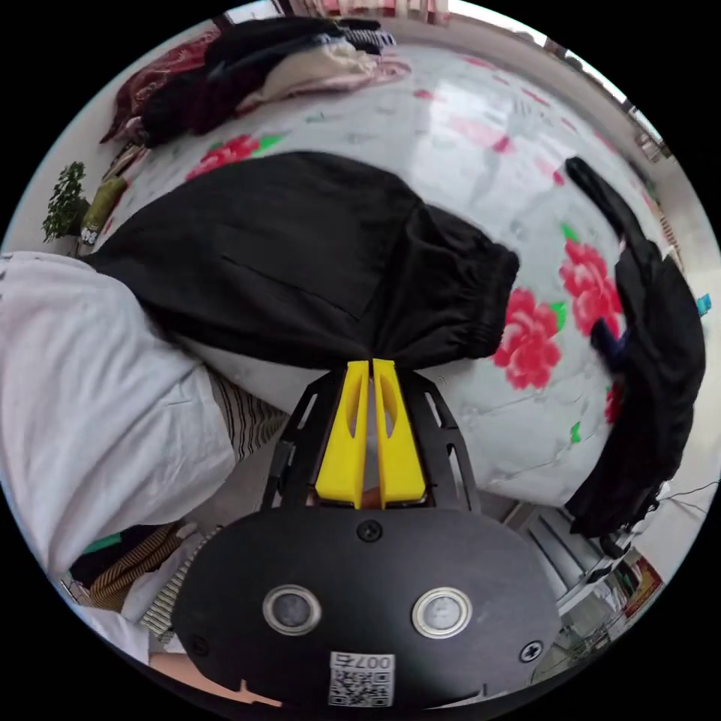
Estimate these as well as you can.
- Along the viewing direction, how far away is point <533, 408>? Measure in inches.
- 10.2 inches
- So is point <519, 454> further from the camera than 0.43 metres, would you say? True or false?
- false
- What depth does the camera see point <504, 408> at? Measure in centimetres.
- 26.2 centimetres
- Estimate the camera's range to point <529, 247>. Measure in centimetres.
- 24.9 centimetres
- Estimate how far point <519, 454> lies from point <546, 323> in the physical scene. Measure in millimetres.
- 212 millimetres
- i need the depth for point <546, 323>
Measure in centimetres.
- 25.3 centimetres
